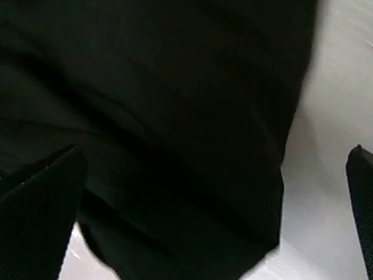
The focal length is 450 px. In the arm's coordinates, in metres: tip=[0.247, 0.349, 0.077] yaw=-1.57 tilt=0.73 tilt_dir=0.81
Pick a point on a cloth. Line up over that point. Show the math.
Cloth: at (144, 53)
Where the gripper would land: (276, 111)
Gap right in the picture ≈ -0.057 m
Gap up in the picture ≈ 0.019 m
Picture right, in the arm's axes = (cos(yaw), sin(yaw)) = (cos(-1.57), sin(-1.57)) = (0.001, -1.000)
Picture up, in the arm's axes = (-sin(yaw), cos(yaw)) = (1.000, 0.001)
Move = gap right · picture right + gap up · picture up = -0.057 · (0.001, -1.000) + 0.019 · (1.000, 0.001) = (0.019, 0.057) m
Target = tip + move = (0.247, 0.349) + (0.019, 0.057) = (0.266, 0.406) m
Length of the move = √(0.019² + 0.057²) = 0.060 m
Lined up before moving (within 0.02 m)? 0.060 ≥ 0.02, so no
